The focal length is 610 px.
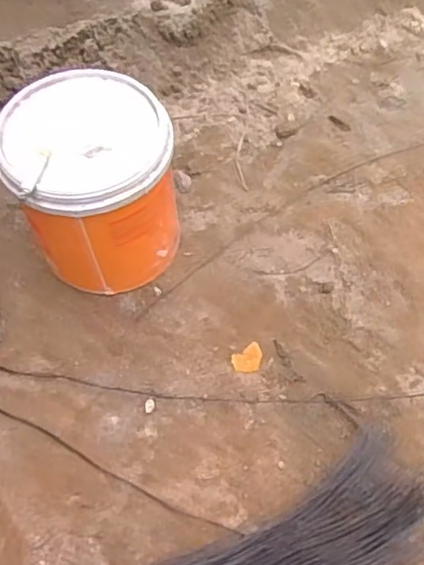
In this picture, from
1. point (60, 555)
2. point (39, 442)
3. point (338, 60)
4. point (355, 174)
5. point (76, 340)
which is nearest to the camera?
point (60, 555)

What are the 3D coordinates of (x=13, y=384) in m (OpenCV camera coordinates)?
(-0.198, 0.102, 0.622)

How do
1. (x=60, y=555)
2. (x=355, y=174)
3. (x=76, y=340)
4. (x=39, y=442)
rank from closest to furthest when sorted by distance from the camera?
(x=60, y=555), (x=39, y=442), (x=76, y=340), (x=355, y=174)

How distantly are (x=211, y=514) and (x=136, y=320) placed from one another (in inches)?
8.65

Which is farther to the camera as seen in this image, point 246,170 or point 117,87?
point 246,170

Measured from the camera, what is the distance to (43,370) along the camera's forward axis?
629mm

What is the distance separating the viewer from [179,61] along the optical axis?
85.3cm

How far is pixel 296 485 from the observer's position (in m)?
0.552

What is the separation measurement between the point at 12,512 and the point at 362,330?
0.382 metres

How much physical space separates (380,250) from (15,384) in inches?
16.40

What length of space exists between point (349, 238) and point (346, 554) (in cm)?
35.1

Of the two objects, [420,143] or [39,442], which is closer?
[39,442]

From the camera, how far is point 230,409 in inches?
23.47

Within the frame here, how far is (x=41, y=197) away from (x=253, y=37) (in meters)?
0.485

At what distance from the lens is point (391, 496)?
19.46 inches

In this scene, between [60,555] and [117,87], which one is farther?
[117,87]

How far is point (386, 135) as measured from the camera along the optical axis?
795 millimetres

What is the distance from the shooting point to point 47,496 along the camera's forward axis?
550 mm

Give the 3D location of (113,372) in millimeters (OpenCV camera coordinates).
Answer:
(-99, 92, 625)

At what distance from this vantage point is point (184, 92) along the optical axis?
0.843 metres

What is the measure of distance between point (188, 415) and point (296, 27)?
0.601m

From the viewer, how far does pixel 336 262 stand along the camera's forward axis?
2.271ft

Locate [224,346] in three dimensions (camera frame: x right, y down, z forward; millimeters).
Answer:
(13, 67, 637)
